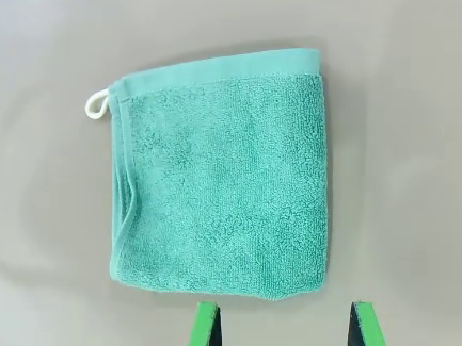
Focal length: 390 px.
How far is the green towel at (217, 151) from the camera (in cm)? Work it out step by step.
Real span ≈ 17.9 cm
Edges: (217, 58), (219, 293)
Span in pixels = √((219 - 217)² + (293 - 58)²) = 235 px
Depth = focal length · real span / span in pixels = 390 · 17.9 / 235 = 29.7 cm
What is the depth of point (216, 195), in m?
0.297
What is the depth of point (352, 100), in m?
0.269
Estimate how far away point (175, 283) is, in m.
0.302
